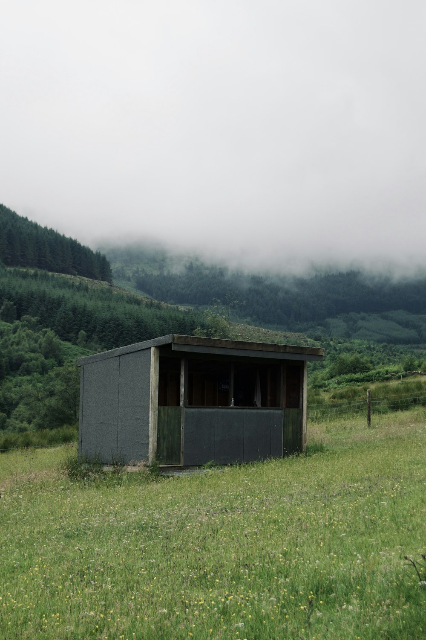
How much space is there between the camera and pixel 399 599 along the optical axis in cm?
529

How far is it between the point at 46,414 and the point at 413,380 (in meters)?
41.0

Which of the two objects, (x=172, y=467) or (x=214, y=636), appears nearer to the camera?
(x=214, y=636)

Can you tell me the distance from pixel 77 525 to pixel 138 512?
121 cm

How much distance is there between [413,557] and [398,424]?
2091 cm

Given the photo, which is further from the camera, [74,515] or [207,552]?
[74,515]

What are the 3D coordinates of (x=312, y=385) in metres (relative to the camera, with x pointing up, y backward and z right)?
(-6.31, -53.62, 9.67)

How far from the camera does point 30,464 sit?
80.2 ft

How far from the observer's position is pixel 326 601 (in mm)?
5582

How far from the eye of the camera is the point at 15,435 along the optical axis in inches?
1499

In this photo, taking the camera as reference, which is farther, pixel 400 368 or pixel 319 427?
pixel 400 368

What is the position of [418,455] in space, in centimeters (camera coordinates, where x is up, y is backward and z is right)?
(-362, -1477, 550)

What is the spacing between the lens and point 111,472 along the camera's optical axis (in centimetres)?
1638

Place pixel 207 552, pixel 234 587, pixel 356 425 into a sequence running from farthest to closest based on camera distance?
pixel 356 425 > pixel 207 552 > pixel 234 587

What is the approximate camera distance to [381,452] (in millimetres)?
16594

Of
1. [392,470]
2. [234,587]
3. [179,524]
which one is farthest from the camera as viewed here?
[392,470]

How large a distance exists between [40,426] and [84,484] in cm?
5011

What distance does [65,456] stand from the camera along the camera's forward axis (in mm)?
22016

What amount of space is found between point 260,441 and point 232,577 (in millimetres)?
12625

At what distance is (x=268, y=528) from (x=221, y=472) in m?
7.53

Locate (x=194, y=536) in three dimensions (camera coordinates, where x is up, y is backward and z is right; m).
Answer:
(-3.24, -8.24, -0.27)

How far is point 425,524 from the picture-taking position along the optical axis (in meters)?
7.48

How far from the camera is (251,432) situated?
18.8 meters
